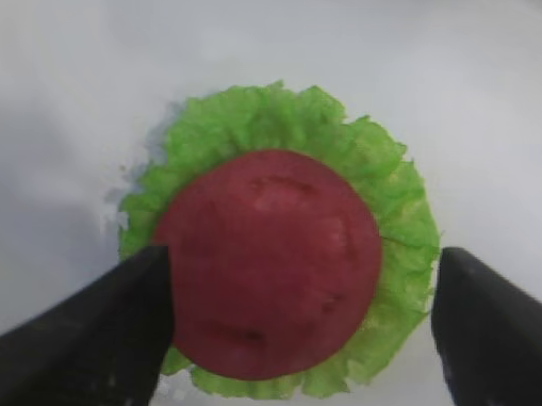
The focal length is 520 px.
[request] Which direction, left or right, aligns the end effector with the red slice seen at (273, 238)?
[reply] left
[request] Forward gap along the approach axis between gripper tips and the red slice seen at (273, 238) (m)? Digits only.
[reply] 0.051
